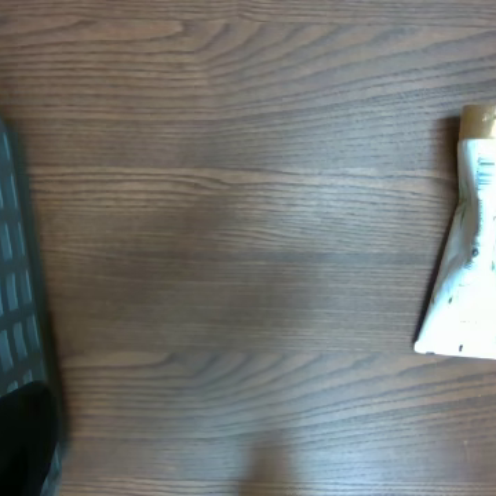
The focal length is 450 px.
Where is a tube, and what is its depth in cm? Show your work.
Pixel: (462, 329)
Edges: (459, 355), (482, 105)
Apparent size = √((482 − 459)² + (355 − 105)²) = 251 px
True size ≈ 20.4 cm
Depth = focal length × true size / apparent size = 450 × 20.4 / 251 = 36.6 cm
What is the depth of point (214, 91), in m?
0.381
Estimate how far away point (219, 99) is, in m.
0.381
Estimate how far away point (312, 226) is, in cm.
39.1
